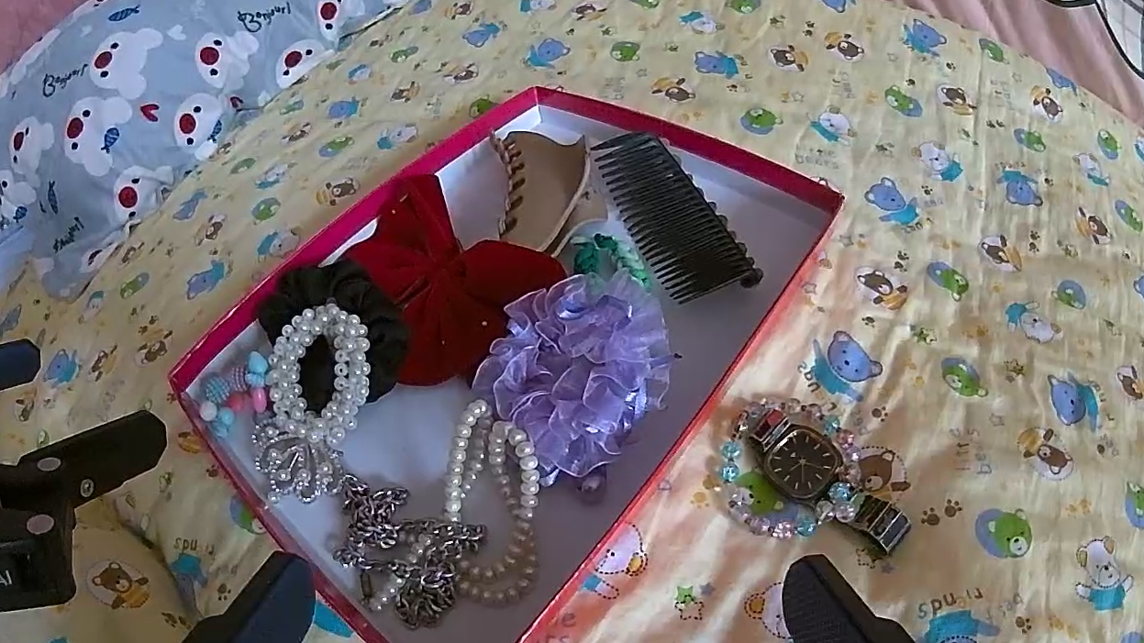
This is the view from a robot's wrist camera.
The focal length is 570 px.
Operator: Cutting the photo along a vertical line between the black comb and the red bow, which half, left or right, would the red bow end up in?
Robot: left
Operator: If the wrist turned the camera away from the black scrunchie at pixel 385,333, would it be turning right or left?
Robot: right
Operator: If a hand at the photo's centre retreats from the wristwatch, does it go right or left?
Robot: left
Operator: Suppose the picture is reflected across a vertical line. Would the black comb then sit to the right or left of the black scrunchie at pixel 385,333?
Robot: left
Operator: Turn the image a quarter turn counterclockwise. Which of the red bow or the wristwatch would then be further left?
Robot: the red bow
